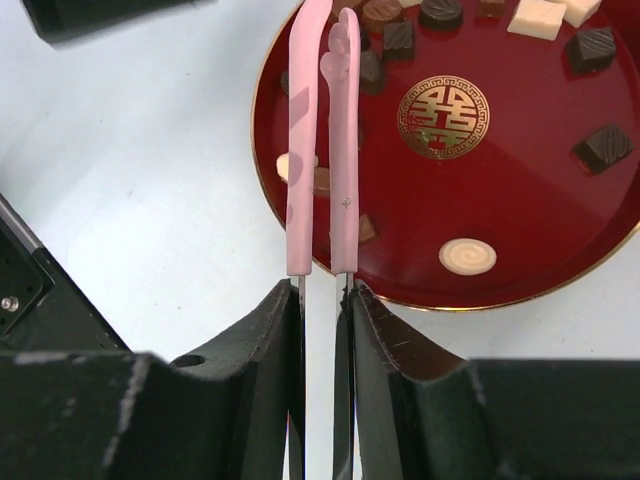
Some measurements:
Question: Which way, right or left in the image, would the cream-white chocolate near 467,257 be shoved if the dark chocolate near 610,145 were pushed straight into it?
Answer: left

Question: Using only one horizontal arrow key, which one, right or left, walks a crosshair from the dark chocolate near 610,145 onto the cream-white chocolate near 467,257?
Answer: left

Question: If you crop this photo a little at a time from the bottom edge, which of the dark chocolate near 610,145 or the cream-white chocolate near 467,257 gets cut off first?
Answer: the cream-white chocolate

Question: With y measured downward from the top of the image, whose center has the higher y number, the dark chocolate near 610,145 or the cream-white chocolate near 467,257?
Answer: the cream-white chocolate

